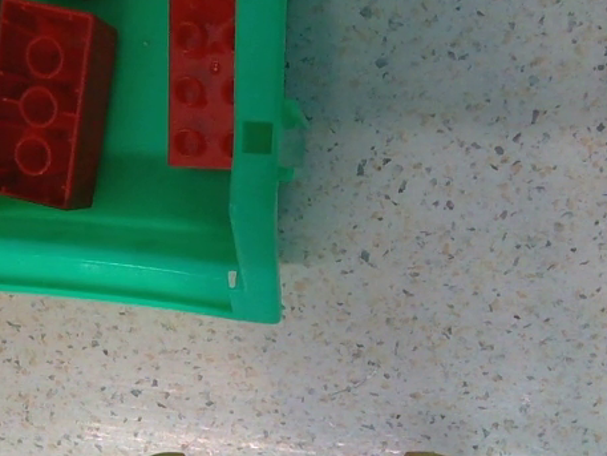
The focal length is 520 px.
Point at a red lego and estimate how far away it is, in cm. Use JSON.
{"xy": [55, 55], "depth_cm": 17.0}
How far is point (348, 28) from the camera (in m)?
0.179
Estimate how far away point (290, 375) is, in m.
0.207
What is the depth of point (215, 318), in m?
0.206
